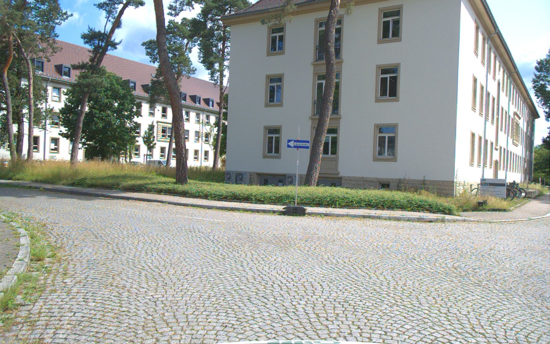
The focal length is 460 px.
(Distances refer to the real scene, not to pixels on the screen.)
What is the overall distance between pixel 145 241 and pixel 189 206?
8321 millimetres

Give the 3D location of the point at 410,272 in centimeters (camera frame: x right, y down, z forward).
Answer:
(197, 148, 698)

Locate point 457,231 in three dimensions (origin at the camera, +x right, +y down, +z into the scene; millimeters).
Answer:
(4898, 1635, 12766)

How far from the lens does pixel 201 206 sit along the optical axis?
17035 mm

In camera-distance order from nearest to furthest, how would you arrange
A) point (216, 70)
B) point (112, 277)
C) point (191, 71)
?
point (112, 277) → point (216, 70) → point (191, 71)

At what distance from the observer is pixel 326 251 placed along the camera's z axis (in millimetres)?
8610

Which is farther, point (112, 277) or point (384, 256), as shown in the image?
point (384, 256)

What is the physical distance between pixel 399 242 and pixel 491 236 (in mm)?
3435

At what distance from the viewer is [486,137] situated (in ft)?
117

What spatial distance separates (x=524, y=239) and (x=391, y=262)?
5.84m

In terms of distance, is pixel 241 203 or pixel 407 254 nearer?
pixel 407 254

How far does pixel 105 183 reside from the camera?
22755 millimetres

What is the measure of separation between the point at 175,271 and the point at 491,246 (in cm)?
696

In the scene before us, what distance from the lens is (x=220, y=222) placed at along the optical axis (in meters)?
12.3

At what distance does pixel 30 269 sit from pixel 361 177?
24.6m

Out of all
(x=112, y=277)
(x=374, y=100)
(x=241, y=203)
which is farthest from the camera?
(x=374, y=100)

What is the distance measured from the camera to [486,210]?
841 inches

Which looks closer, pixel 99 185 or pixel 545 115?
pixel 99 185

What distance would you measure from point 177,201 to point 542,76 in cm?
7792

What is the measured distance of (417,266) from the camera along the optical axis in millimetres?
7379

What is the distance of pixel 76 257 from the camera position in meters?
7.66

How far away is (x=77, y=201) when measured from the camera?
16808 millimetres

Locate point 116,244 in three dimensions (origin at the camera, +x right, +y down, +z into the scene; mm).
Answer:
(-3040, 1336, 8632)
